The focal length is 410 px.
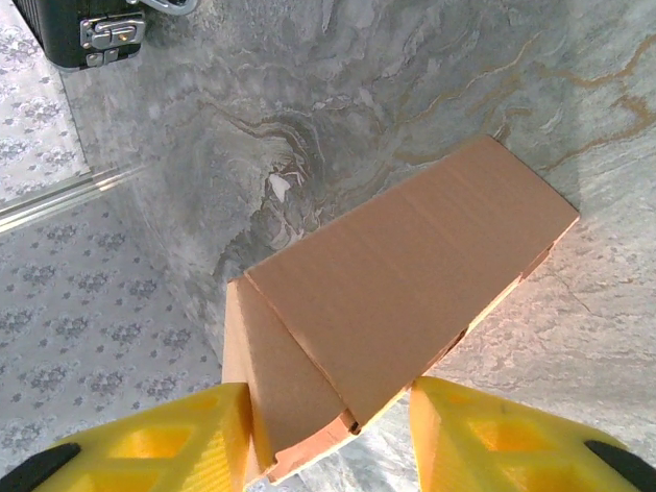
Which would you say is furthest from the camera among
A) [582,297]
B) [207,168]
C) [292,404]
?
[207,168]

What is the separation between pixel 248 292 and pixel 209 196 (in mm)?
289

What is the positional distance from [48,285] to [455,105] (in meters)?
0.796

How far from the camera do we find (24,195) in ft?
2.419

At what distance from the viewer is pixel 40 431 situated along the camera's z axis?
62.0 cm

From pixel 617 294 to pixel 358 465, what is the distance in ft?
1.173

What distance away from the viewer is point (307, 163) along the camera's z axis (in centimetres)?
22.7

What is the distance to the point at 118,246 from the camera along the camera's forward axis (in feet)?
2.569

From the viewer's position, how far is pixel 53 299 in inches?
27.85

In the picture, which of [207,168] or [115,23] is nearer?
[115,23]

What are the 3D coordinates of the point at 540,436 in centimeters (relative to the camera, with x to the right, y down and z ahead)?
(3.5, 3.1, 6.6)

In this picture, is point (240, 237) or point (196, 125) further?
point (240, 237)

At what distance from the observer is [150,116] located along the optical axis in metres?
0.375

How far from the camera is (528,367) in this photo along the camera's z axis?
17.7 cm

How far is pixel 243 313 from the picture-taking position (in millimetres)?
91

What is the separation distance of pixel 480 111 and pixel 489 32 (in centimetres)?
2.4

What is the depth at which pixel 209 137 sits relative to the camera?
11.94 inches

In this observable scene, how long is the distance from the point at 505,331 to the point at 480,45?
117mm

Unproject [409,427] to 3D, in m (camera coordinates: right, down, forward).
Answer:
(0.058, 0.130, 0.290)

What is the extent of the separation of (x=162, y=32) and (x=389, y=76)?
0.203 m

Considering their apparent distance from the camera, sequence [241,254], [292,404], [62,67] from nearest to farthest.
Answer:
1. [292,404]
2. [62,67]
3. [241,254]

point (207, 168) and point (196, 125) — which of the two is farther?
point (207, 168)

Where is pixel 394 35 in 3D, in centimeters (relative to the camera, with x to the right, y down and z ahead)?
(2.4, -7.7, 14.8)
